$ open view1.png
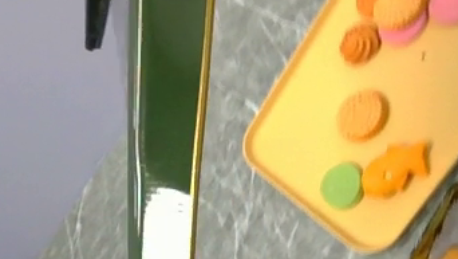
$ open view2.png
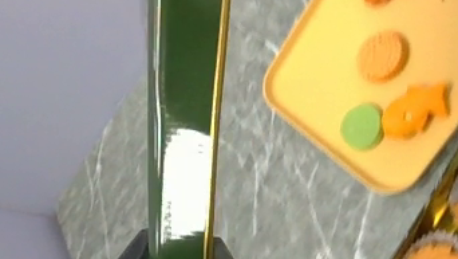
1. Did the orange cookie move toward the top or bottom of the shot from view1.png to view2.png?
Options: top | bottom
top
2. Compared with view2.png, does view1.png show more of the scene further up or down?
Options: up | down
up
